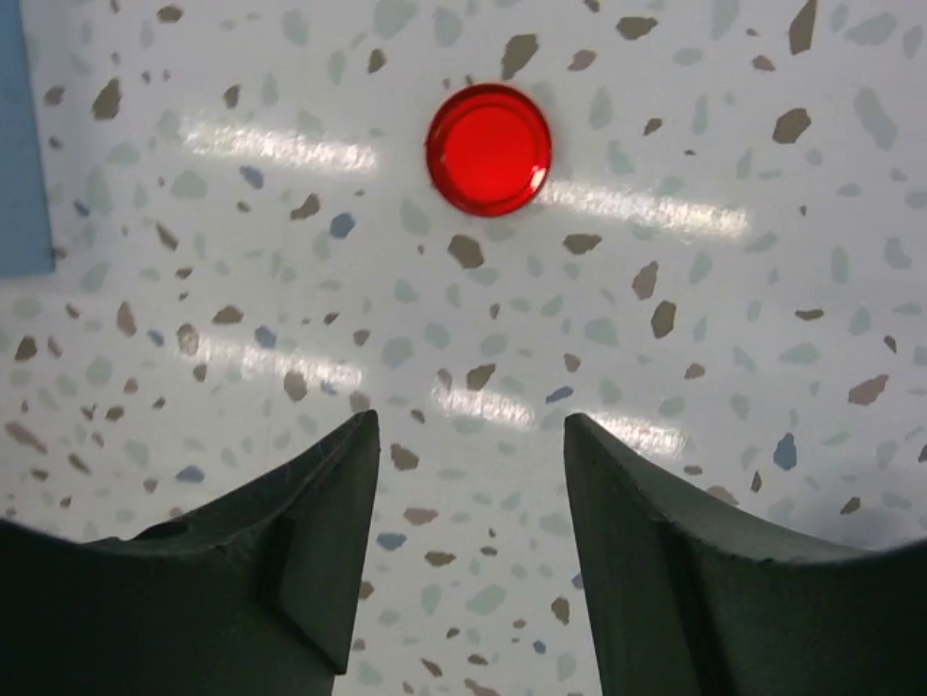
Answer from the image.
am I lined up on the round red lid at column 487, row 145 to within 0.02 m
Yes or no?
no
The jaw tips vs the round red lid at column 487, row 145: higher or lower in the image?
The jaw tips are lower in the image.
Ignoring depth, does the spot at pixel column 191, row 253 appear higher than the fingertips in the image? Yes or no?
Yes.
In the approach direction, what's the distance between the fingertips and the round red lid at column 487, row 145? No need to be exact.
19 cm from the fingertips.
